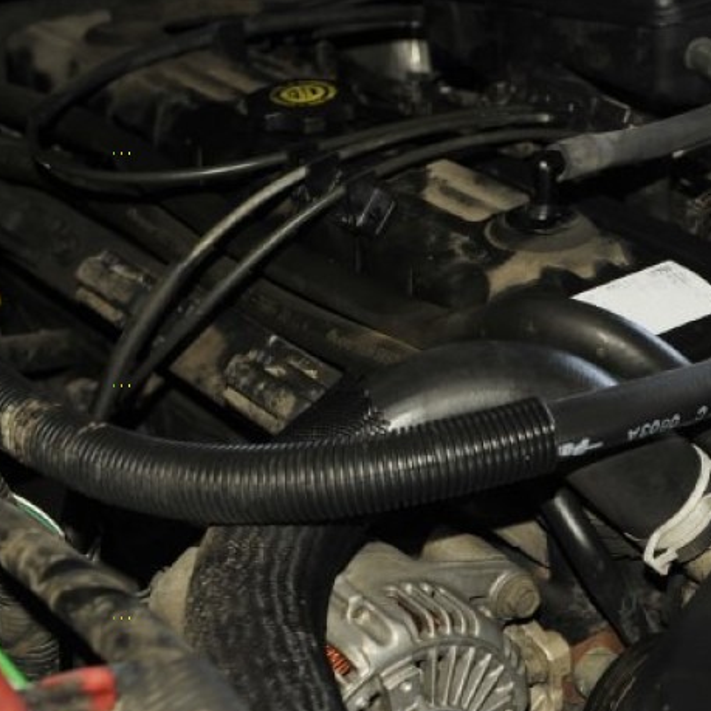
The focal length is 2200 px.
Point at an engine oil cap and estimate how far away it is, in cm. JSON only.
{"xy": [296, 107], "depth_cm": 164.6}
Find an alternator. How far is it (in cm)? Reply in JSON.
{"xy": [428, 642], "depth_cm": 131.2}
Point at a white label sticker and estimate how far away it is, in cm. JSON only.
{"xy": [659, 298], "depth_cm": 146.8}
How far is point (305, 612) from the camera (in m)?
1.27
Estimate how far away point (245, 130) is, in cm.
164.3
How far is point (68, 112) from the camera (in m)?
1.72
